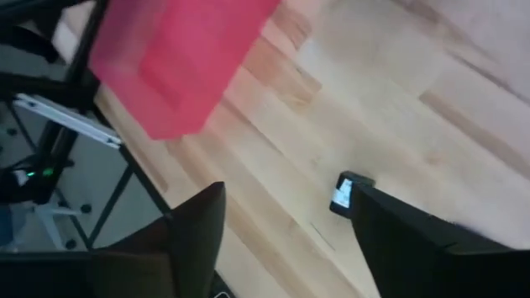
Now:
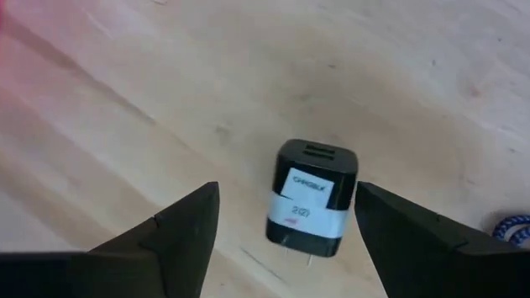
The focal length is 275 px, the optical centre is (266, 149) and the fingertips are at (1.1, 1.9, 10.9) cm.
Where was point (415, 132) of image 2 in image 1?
[403, 174]
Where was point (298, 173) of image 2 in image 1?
[348, 181]
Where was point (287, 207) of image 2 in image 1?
[341, 196]
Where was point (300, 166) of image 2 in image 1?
[349, 178]
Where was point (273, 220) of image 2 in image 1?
[334, 201]
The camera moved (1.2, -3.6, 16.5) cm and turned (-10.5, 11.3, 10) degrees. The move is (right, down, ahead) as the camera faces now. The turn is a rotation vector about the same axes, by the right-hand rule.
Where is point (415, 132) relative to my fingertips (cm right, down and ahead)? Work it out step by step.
In image 1: (403, 174)
Lens distortion: small
With the camera's turn undone = (403, 174) rotated by (10.5, -11.3, -10) degrees = (339, 105)
Shift in x = 339 - 415 = -76 px
Pixels from centre = 339 - 266 = 73 px
Depth = (focal length · move right - pixels from centre · move ahead) / shift = (275 · 1.2 - 73 · 16.5) / (-76) = (330 - 1204.5) / (-76) = -874.5 / (-76) = 11.5 cm
Right of the camera = (x - centre x) · depth / focal length = (415 - 266) · 11.5 / 275 = 6.2 cm
Down from the camera = (y - centre y) · depth / focal length = (132 - 149) · 11.5 / 275 = -0.7 cm
Offset = (right, down, depth) - fingertips = (6.2, -0.7, 11.5) - (1.1, 1.9, 10.9) = (5.1, -2.6, 0.6) cm
Is that point where the fingertips would close? no
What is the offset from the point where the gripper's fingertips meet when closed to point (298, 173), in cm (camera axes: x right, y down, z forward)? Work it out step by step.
In image 1: (348, 181)
Lens distortion: small
With the camera's turn undone = (348, 181) rotated by (10.5, -11.3, -10) degrees = (291, 121)
Shift in y = 121 - 173 = -52 px
Pixels from centre = 121 - 149 = -28 px
Depth = (focal length · move down - pixels from centre · move ahead) / shift = (275 · (-3.6) - (-28) · 16.5) / (-52) = (-990 - (-462)) / (-52) = -528 / (-52) = 10.2 cm
Right of the camera = (x - centre x) · depth / focal length = (298 - 266) · 10.2 / 275 = 1.2 cm
Down from the camera = (y - centre y) · depth / focal length = (173 - 149) · 10.2 / 275 = 0.9 cm
Offset = (right, down, depth) - fingertips = (1.2, 0.9, 10.2) - (1.1, 1.9, 10.9) = (0.1, -1.0, -0.7) cm
Is that point where the fingertips would close? maybe
